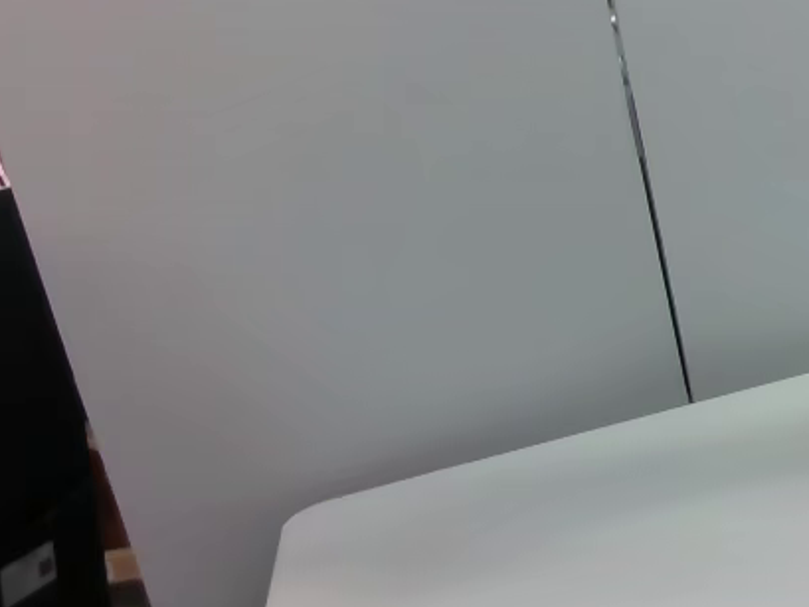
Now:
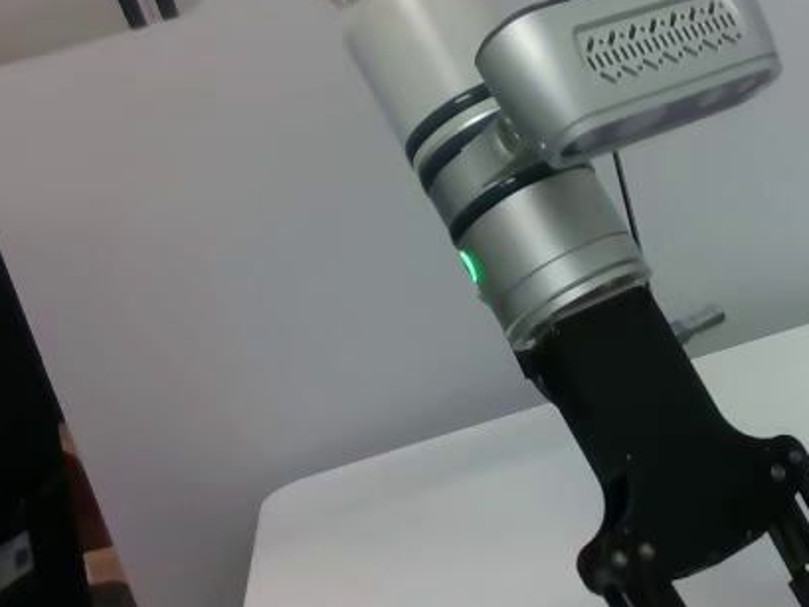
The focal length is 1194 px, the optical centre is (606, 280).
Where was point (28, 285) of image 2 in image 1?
[65, 299]
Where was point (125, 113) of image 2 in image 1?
[167, 134]
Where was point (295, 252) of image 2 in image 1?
[327, 275]
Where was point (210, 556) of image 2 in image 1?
[231, 573]
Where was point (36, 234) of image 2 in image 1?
[75, 249]
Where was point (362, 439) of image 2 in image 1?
[385, 463]
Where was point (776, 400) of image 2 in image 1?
[799, 445]
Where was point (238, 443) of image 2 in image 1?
[263, 462]
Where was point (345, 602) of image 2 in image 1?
out of view
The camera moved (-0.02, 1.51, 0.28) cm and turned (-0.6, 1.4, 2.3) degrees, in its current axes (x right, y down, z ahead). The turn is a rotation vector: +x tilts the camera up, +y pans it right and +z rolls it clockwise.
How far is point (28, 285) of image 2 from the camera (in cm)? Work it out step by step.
In image 1: (65, 299)
Lens distortion: small
With the camera's turn undone = (65, 299) rotated by (0.6, -1.4, -2.3) degrees = (31, 309)
Parallax in y = 309 − 285 = 24 px
Pixels from centre = 309 − 280 = 29 px
Depth = (focal length × move down − pixels from centre × move ahead) / parallax = (1194 × 1.51 − 29 × 0.28) / 24 = (1802.94 − 8.12) / 24 = 1794.82 / 24 = 74.8 cm
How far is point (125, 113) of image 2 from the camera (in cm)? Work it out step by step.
In image 1: (167, 134)
Lens distortion: small
With the camera's turn undone = (167, 134) rotated by (0.6, -1.4, -2.3) degrees = (127, 138)
Parallax in y = 138 − 113 = 25 px
Pixels from centre = 138 − 280 = -142 px
Depth = (focal length × move down − pixels from centre × move ahead) / parallax = (1194 × 1.51 − (-142) × 0.28) / 25 = (1802.94 − (-39.76)) / 25 = 1842.7 / 25 = 73.7 cm
